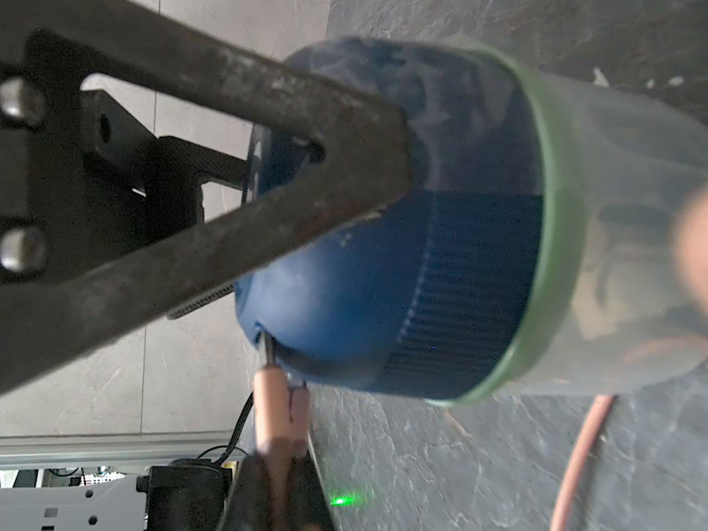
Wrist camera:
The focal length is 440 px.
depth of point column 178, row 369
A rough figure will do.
27 in

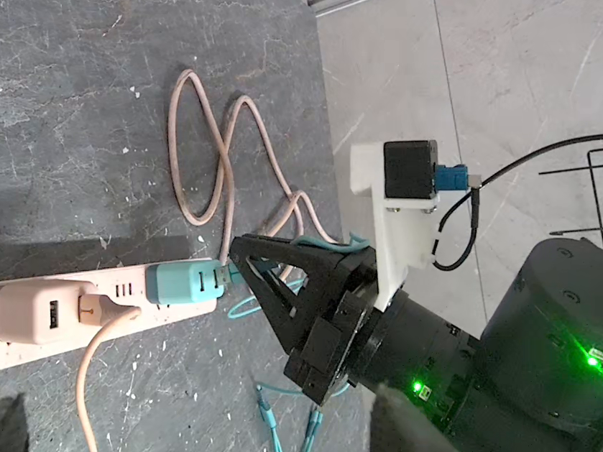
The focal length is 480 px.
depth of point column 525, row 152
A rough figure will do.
30 in

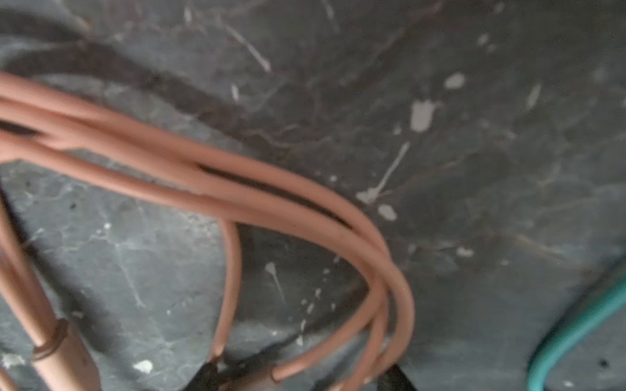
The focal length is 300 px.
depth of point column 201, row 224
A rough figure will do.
3 in

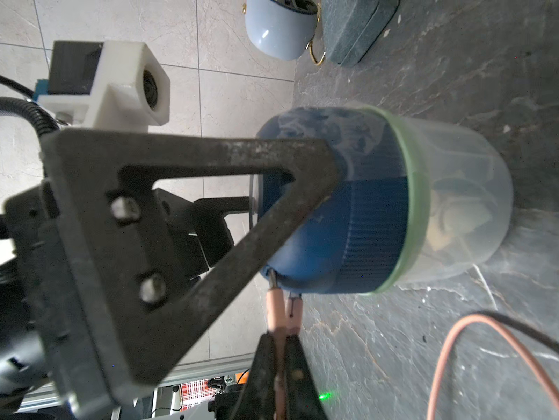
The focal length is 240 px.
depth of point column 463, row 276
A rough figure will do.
5 in

